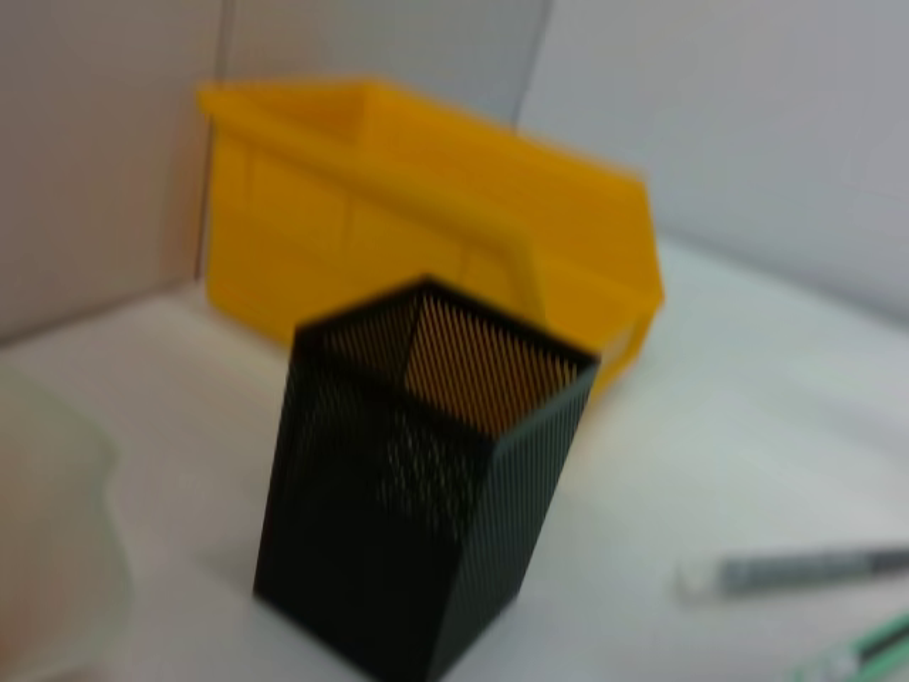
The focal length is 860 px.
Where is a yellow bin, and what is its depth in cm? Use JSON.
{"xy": [355, 188], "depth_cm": 38.8}
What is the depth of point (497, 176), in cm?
50.1
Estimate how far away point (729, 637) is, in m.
0.349
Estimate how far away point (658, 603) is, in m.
0.358
